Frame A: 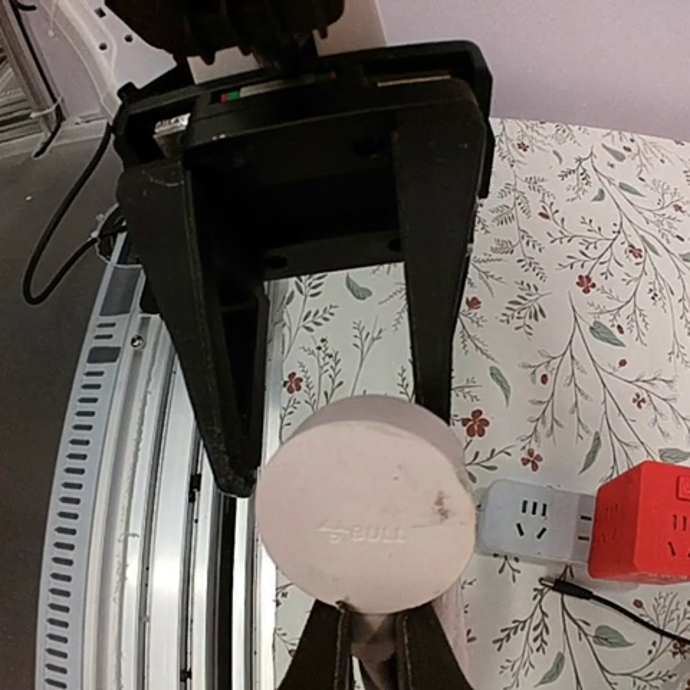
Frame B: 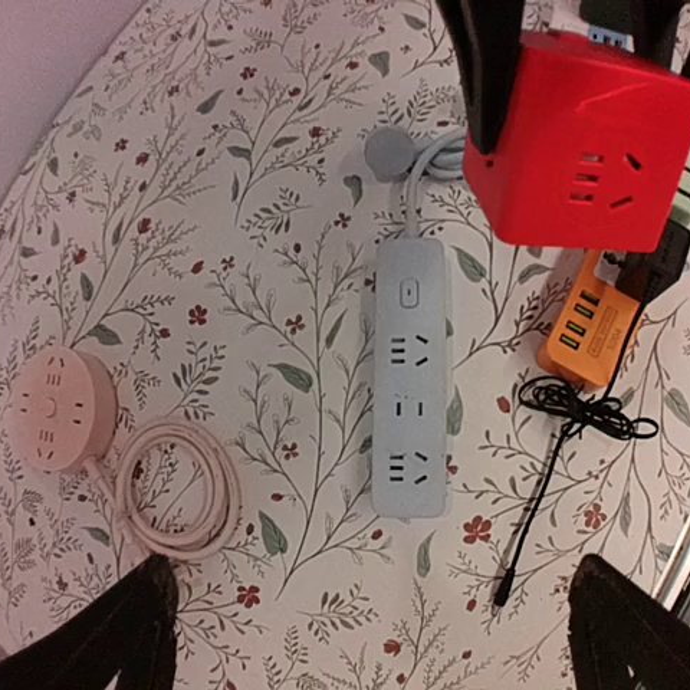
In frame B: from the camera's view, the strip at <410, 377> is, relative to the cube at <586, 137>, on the left.
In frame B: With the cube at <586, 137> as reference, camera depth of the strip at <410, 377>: farther.
